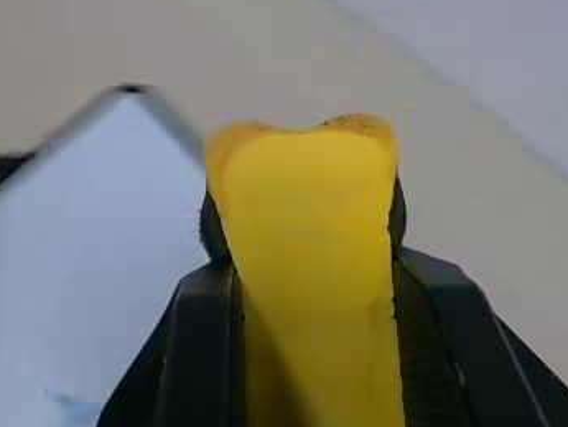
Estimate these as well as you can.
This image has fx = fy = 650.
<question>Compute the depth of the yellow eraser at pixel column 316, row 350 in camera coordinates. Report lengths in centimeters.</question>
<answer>8.6 cm</answer>
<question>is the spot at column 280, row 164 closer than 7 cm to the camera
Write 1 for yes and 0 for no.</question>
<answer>0</answer>
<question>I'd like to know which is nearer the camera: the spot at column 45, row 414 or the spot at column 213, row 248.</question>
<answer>the spot at column 213, row 248</answer>
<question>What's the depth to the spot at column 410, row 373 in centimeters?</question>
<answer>8.3 cm</answer>
